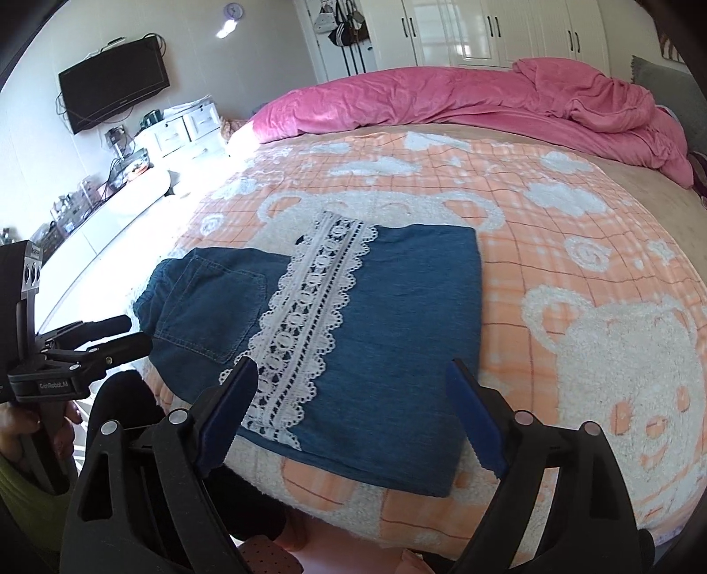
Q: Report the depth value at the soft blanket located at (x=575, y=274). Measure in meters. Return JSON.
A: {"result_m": 0.202}
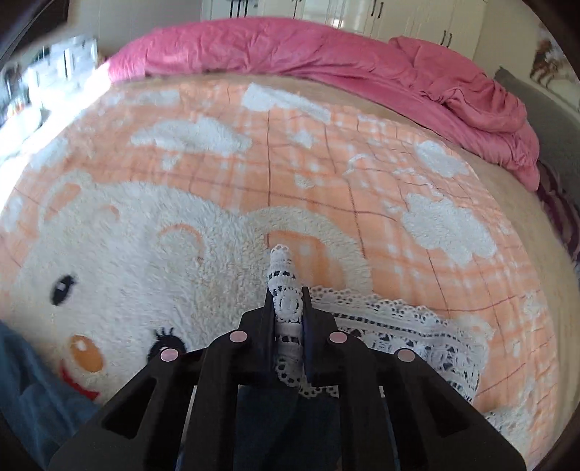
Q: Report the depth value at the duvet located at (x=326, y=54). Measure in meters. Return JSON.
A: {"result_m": 0.443}
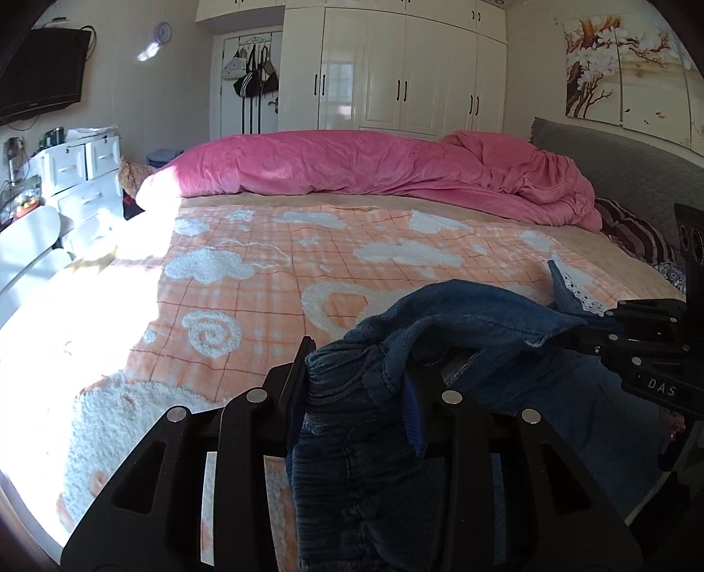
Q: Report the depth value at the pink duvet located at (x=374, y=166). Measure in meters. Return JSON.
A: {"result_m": 0.772}
